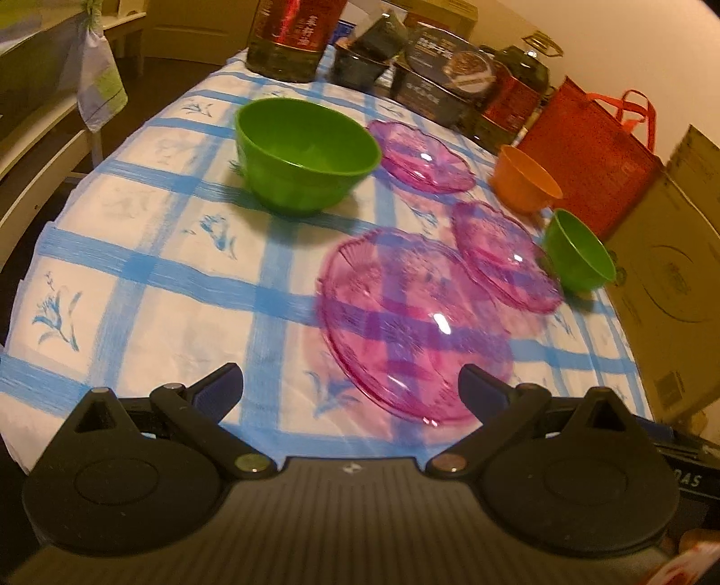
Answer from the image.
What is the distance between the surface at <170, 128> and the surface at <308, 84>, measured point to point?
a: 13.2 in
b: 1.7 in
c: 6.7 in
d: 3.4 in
a
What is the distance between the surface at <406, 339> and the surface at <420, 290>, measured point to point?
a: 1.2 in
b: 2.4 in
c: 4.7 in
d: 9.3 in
b
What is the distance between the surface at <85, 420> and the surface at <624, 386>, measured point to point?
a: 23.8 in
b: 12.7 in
a
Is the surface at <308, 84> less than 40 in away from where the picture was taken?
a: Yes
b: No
a
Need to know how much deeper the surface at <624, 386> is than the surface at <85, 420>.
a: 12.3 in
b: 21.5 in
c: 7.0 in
a
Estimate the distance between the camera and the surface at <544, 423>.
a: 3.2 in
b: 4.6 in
a
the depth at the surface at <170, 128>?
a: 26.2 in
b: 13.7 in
b
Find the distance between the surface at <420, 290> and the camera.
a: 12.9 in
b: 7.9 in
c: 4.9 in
a
